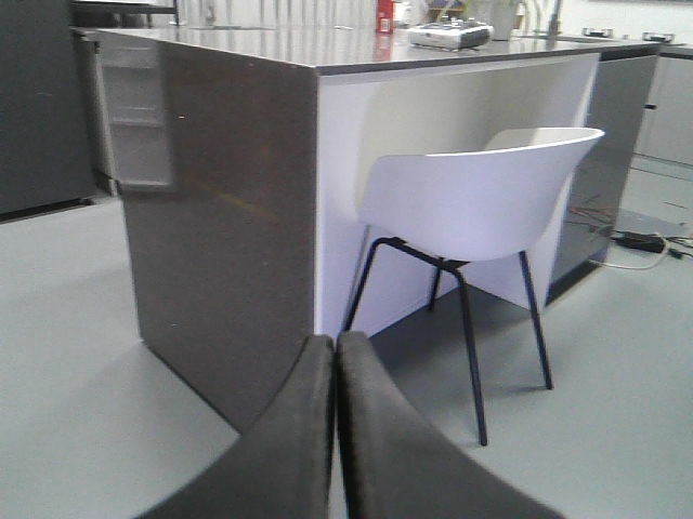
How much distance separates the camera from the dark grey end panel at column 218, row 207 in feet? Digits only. 3.7
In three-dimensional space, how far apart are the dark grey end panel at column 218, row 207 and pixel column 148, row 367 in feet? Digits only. 2.2
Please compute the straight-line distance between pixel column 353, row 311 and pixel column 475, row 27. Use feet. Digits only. 2.7
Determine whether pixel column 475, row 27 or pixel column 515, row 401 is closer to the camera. pixel column 475, row 27
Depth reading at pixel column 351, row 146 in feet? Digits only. 4.5
